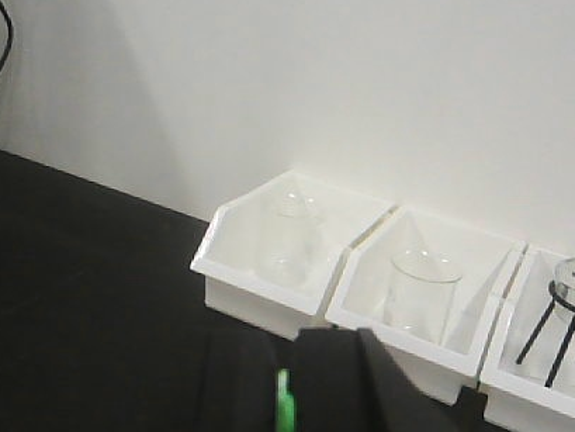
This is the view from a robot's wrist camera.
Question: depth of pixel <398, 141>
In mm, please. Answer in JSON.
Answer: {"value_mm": 868}

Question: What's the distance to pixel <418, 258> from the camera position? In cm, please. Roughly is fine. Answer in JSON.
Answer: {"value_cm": 78}

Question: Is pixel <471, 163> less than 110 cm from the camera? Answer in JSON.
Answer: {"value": true}

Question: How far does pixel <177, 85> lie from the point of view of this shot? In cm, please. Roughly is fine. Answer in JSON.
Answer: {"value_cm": 98}

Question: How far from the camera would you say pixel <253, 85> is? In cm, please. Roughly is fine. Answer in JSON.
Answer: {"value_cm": 93}

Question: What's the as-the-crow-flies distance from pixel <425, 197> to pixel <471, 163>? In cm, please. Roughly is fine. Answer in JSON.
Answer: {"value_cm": 7}

